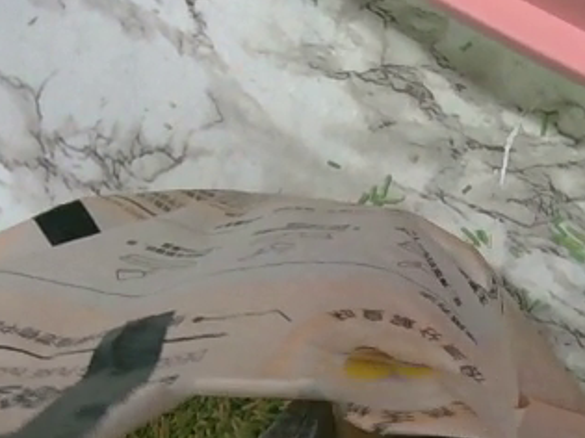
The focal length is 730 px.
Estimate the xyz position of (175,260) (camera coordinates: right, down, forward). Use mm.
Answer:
(-33, 13, 219)

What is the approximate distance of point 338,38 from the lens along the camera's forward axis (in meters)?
0.349

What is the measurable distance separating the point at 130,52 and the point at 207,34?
43mm

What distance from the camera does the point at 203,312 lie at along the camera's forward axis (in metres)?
0.174

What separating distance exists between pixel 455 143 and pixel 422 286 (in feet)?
0.510

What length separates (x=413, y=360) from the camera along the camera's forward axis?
0.146m

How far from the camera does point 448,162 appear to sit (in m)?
0.319

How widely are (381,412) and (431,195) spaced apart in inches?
8.08

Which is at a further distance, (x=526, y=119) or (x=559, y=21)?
(x=526, y=119)

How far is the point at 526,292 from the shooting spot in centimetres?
29.8

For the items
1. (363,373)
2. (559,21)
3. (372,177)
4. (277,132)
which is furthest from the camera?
(277,132)

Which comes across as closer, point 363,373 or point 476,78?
point 363,373

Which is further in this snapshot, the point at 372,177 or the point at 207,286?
the point at 372,177

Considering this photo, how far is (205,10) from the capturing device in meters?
0.380

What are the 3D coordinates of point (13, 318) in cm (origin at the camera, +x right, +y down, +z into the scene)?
(-6.6, 2.4, 18.5)

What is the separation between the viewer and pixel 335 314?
0.160 m

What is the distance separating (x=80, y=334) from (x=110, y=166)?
8.90 inches

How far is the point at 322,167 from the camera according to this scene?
34.4 cm

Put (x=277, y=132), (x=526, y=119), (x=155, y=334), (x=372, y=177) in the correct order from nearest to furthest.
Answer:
(x=155, y=334) → (x=526, y=119) → (x=372, y=177) → (x=277, y=132)

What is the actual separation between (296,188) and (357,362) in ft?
0.682

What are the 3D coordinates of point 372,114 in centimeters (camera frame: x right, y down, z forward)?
(3.7, -4.7, 33.7)

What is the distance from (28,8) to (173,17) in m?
0.089

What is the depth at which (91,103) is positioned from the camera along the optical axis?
40.2 centimetres
